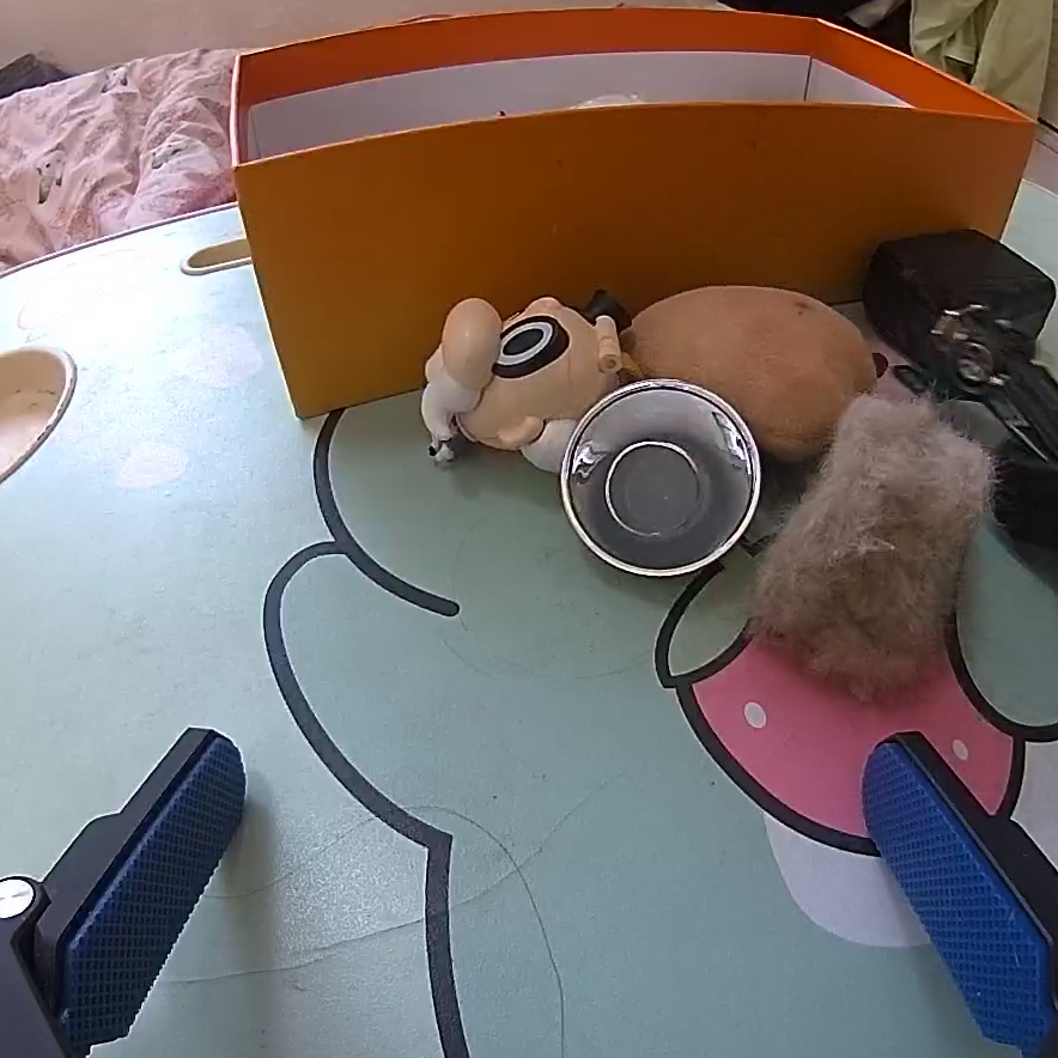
Question: Is the left half of the image free of the fluffy brown pompom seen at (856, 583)?
Answer: yes

Question: If the two vertical halves of the frame changed places, would the fluffy brown pompom be found to the right of the centre line?
Answer: no

